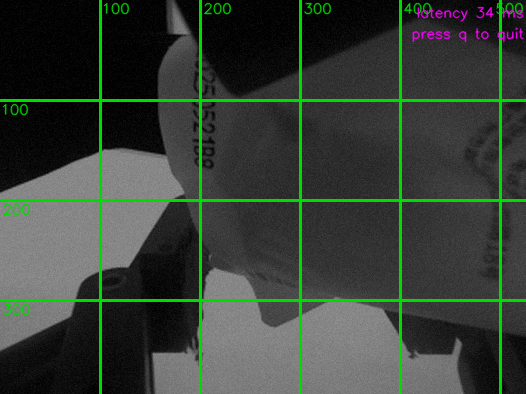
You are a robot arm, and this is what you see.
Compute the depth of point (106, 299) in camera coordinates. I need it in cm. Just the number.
6.6
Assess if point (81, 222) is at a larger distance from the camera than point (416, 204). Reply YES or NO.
YES
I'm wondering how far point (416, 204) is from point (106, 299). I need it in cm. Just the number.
5.7
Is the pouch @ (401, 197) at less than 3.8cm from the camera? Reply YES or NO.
NO
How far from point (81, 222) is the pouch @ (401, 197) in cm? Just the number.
35.6
